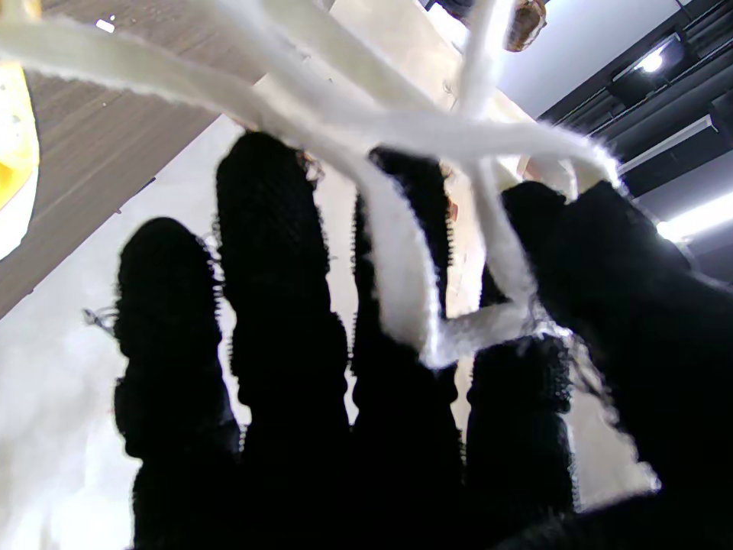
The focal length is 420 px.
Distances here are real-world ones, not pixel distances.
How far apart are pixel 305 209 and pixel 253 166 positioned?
0.013 m

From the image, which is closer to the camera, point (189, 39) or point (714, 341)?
point (714, 341)

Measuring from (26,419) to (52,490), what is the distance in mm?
62

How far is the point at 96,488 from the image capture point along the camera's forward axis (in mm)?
349

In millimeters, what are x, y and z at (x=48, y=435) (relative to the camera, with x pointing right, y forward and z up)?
(-270, 342, -136)

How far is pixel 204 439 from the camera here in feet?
0.299

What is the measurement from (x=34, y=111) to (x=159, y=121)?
0.664 ft

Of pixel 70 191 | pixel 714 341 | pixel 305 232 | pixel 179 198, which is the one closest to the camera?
pixel 714 341

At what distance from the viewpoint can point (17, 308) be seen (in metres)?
0.360

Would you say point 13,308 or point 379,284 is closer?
point 379,284

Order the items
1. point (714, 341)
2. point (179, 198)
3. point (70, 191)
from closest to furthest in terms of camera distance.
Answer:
point (714, 341), point (70, 191), point (179, 198)

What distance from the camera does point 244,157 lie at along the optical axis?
0.263 ft

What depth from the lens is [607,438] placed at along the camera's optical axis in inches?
26.35

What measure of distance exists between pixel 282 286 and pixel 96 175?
35.0 cm

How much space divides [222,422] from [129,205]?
1.496 ft

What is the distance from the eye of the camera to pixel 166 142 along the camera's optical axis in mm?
460

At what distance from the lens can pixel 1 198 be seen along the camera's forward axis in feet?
0.504

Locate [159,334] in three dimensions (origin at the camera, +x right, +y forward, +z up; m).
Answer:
(-0.043, 0.086, -0.012)

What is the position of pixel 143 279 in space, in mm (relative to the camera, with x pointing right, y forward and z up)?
(-46, 85, -1)

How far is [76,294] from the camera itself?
395 mm

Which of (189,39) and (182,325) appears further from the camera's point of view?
(189,39)

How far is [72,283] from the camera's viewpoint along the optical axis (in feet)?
1.301

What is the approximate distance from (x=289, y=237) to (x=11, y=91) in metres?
0.133
